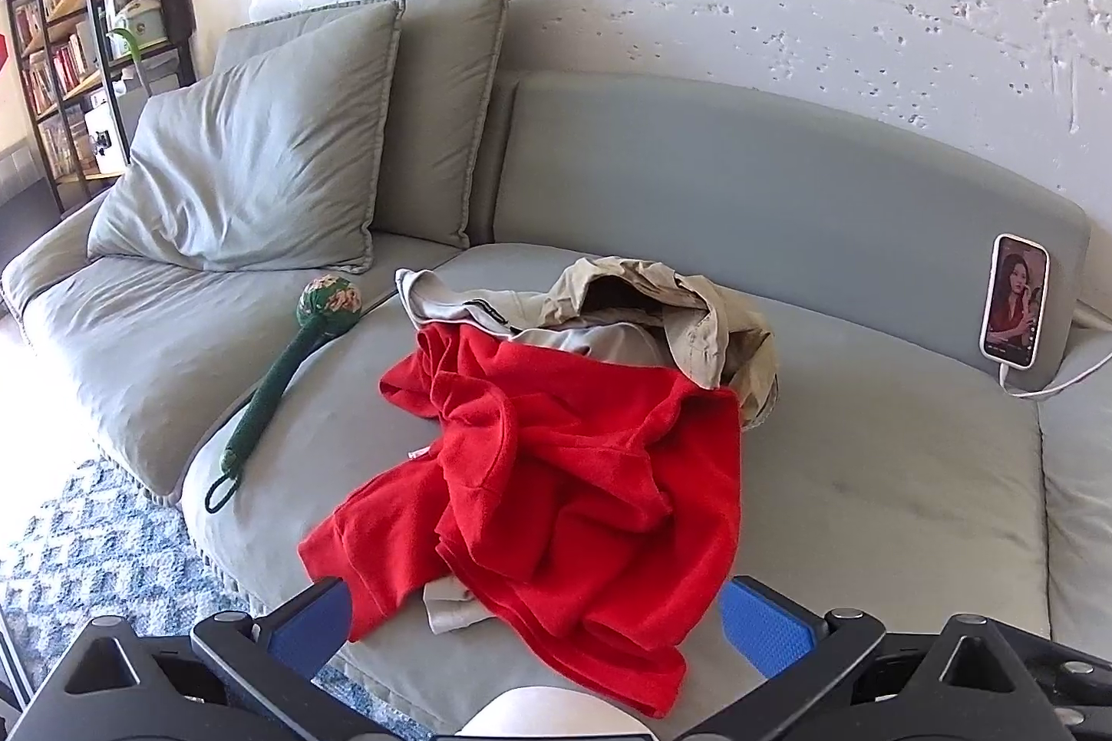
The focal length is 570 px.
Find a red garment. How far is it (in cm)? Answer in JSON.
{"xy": [577, 489], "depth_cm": 34.5}
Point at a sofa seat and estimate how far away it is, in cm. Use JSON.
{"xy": [892, 492], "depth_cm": 44.7}
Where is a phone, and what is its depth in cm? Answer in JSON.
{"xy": [1012, 319], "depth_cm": 52.6}
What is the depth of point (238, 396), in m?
0.62
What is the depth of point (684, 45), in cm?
70.5
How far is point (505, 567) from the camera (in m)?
0.33
